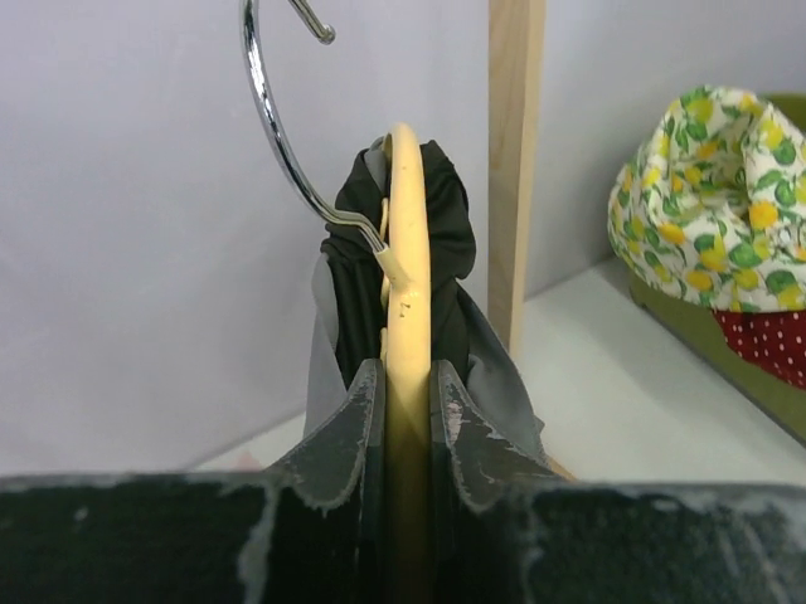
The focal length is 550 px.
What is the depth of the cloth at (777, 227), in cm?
42.4
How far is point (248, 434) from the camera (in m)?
0.583
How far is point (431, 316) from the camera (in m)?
0.153
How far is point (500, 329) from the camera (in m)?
0.415
